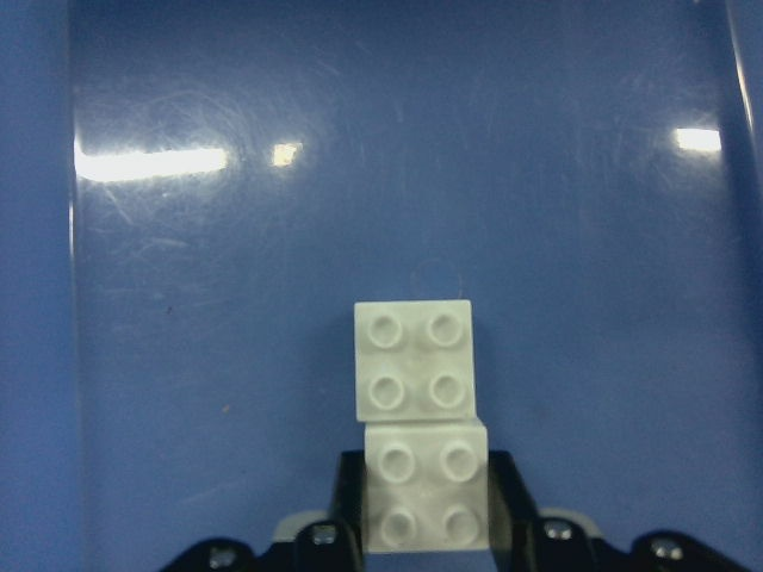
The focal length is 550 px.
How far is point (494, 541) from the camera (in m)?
0.134
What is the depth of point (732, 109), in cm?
18.0
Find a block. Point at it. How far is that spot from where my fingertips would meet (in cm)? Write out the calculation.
Where the fingertips would meet: pixel (424, 485), depth: about 16.0 cm
Block: pixel (414, 360), depth: about 14.9 cm
Forward = object depth - fingertip depth = 14.9 - 16.0 = -1.1 cm
Right of the fingertips: about -0.4 cm
Down from the fingertips: about -3.8 cm
Straight-line distance = sqrt(forward^2 + right^2 + down^2) = sqrt((-1.1)^2 + (-0.4)^2 + (-3.8)^2) = 4.0 cm
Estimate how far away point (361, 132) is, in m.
0.175
